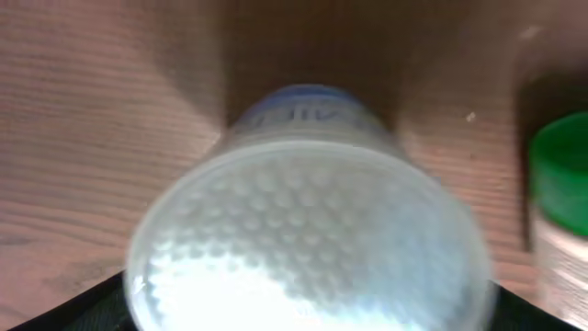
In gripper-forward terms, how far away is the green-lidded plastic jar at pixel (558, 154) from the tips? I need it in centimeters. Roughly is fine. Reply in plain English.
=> The green-lidded plastic jar at pixel (558, 154) lies ahead of the gripper tips, along the gripper axis, by 3cm.
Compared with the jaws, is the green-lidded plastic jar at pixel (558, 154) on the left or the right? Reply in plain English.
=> The lateral correction needed for the green-lidded plastic jar at pixel (558, 154) is to the right.
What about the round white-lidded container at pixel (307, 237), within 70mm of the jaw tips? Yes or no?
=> yes
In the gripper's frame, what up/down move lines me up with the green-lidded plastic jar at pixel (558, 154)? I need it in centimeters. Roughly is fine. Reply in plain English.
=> The up/down offset of the green-lidded plastic jar at pixel (558, 154) from the tool axis, in the gripper's frame, is 3cm up.
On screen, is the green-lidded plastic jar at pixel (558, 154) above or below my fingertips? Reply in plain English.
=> The green-lidded plastic jar at pixel (558, 154) appears above the fingertips in the frame.
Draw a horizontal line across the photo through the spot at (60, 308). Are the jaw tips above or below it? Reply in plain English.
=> The jaw tips appear above the spot at (60, 308) in the photo.
